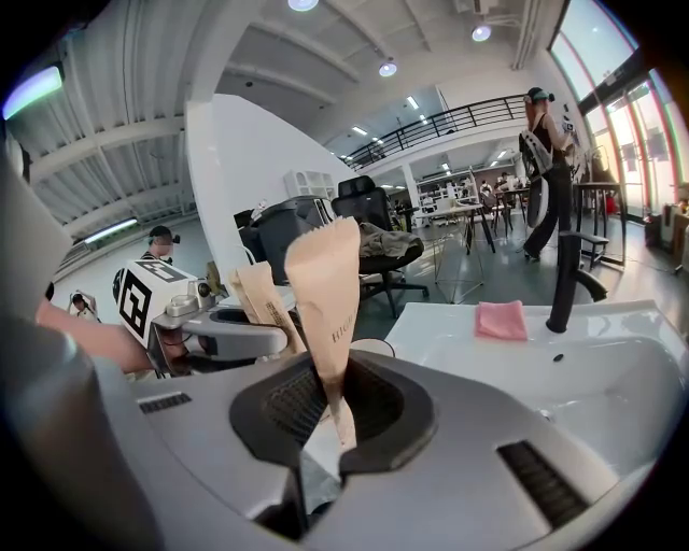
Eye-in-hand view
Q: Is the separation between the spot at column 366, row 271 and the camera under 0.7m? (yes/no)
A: No.
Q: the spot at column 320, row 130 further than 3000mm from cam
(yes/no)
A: Yes.
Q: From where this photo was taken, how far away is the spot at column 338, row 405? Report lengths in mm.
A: The spot at column 338, row 405 sits about 94mm away.
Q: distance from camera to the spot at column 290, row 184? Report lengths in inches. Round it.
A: Looks like 98in.
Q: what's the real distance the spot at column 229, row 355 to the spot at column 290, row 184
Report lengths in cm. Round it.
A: They're about 292cm apart.
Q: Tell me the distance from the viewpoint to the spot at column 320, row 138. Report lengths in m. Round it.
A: 4.58m.
